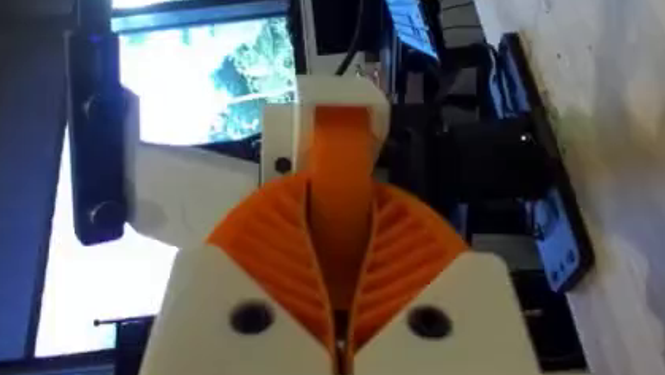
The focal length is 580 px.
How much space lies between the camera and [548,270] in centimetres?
43.3

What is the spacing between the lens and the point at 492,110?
0.53m

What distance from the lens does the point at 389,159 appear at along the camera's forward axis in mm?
383

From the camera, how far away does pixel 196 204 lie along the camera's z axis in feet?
1.08

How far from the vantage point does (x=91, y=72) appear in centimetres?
30.0

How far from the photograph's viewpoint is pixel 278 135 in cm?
26.7

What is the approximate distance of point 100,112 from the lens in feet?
1.01

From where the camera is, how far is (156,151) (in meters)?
0.33

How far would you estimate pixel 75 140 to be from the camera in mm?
310
